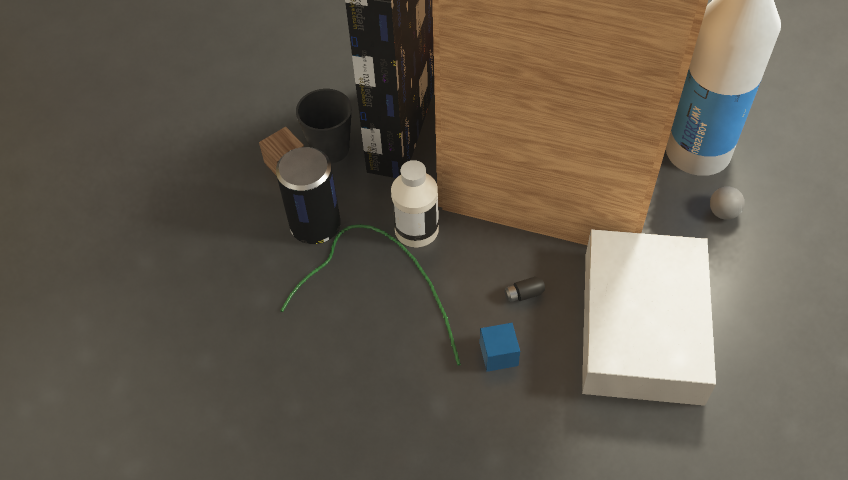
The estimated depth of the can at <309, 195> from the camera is 1.119 m.
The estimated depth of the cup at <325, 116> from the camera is 1.281 m.
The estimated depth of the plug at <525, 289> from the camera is 1.136 m.
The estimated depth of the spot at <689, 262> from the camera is 1.111 m.
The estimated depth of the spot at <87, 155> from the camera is 1.302 m.
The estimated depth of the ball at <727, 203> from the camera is 1.181 m.
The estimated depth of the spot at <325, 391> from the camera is 1.092 m.
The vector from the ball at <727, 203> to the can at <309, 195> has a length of 0.518 m.
